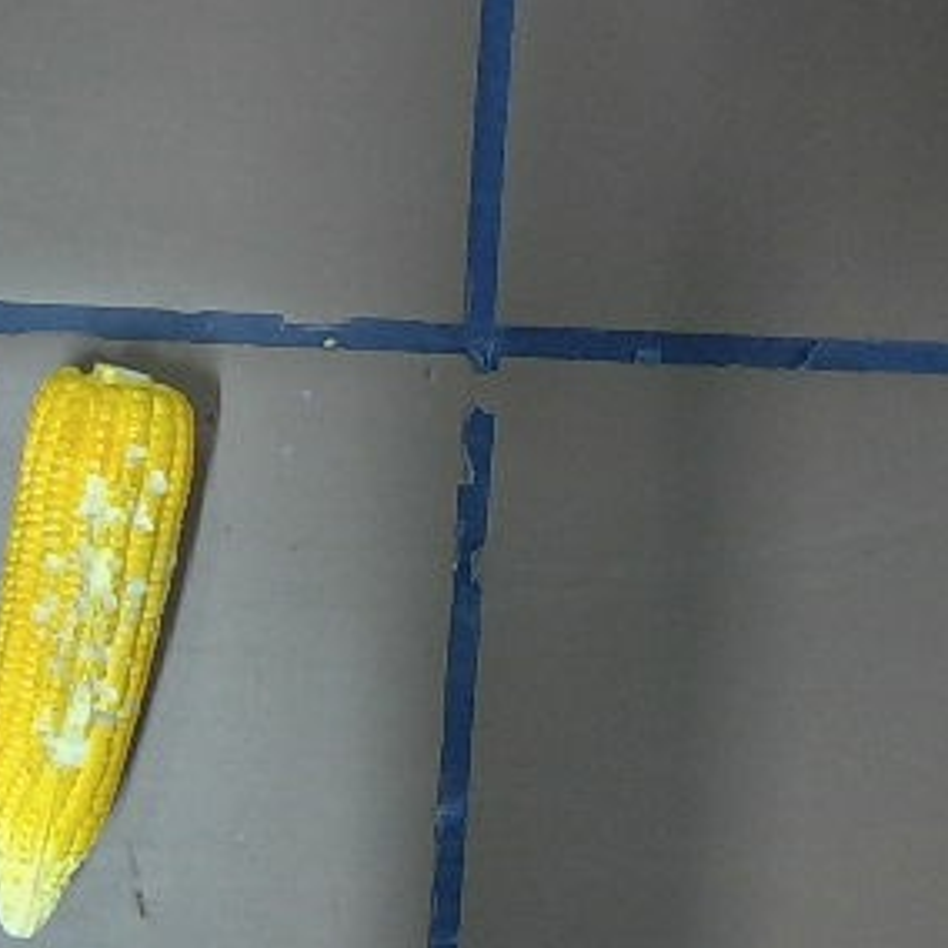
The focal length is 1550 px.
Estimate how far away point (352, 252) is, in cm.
47.9
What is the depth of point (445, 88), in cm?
47.0
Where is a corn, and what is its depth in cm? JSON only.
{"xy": [81, 642], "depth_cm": 45.9}
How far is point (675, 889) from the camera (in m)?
0.515
